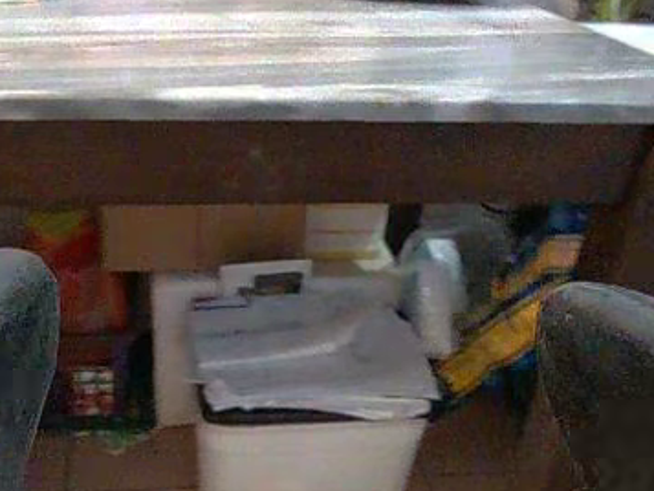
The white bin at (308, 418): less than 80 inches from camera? yes
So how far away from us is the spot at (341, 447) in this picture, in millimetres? Roughly 976 millimetres.
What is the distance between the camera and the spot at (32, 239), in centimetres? Somewhere near 107 centimetres.
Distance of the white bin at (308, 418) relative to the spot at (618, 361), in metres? Around 0.88 metres, point to point.
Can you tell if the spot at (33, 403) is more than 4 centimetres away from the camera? yes
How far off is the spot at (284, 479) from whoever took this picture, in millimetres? Around 1000 millimetres.
